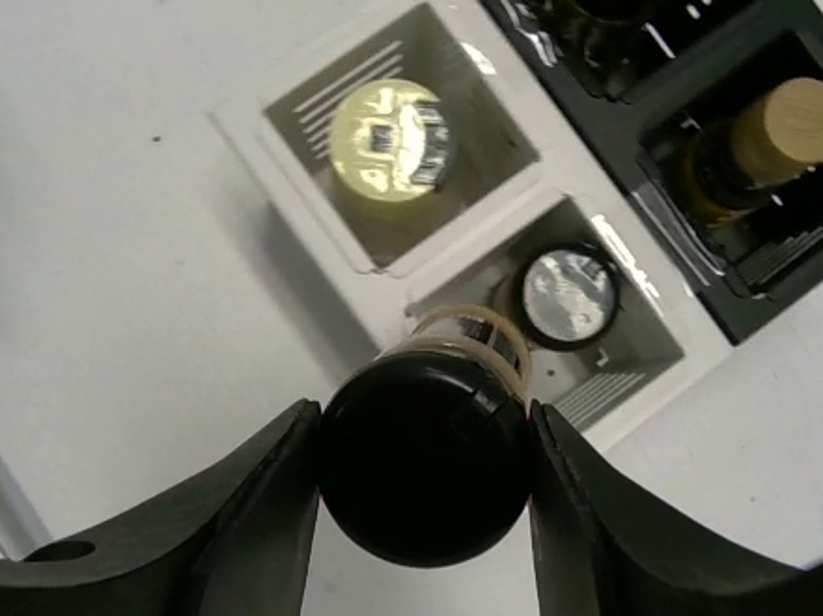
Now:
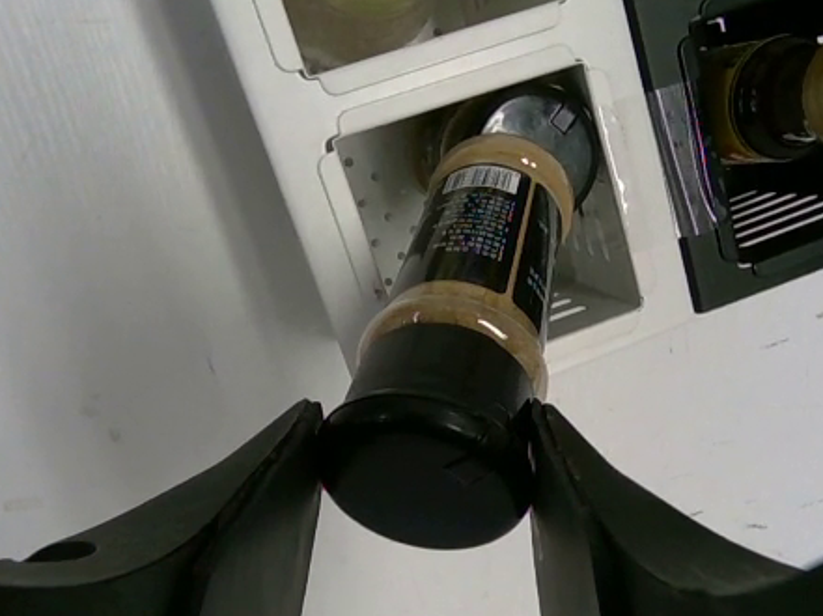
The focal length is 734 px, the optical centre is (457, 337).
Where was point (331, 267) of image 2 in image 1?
hidden
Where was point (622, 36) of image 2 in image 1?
[592, 167]
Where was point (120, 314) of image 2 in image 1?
hidden
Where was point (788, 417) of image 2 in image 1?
out of view
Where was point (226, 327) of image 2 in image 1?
hidden
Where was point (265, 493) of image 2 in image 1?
on the gripper
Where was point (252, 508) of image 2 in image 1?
on the gripper
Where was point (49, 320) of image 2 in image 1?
hidden
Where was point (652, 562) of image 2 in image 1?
on the gripper
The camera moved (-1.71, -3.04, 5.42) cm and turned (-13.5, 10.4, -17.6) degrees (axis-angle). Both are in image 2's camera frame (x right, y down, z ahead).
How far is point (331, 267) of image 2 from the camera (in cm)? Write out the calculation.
Same point in image 1: hidden, so can't triangulate
Depth by eye ≈ 20.0 cm
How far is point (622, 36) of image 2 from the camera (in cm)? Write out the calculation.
Same point in image 1: (592, 167)
Lens distortion: small
Without the rotation = (592, 167) rotated by (13.5, -10.4, 17.6) degrees = (539, 12)
Disparity in x = 539 - 622 = -83 px
Pixels from centre = 539 - 457 = 82 px
Depth = (focal length * move right - pixels from centre * move ahead) / disparity = (734 * (-1.71) - 82 * 5.42) / (-83) = (-1255.14 - 444.44) / (-83) = -1699.58 / (-83) = 20.5 cm
